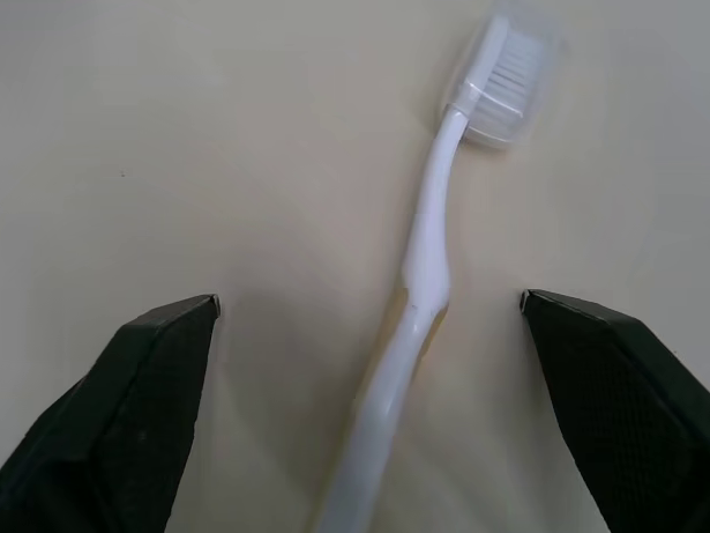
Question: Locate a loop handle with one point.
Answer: no loop handle visible

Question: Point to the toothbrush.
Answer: <419, 258>

